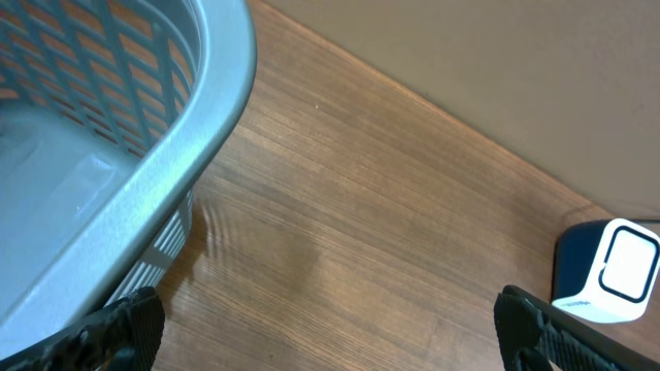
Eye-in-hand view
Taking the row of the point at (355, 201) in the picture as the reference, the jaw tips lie below it.
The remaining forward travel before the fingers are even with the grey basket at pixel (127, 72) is 5.9 in.
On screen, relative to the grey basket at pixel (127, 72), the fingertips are lower.
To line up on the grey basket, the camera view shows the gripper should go up.
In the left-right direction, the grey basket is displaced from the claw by 5.1 in left.
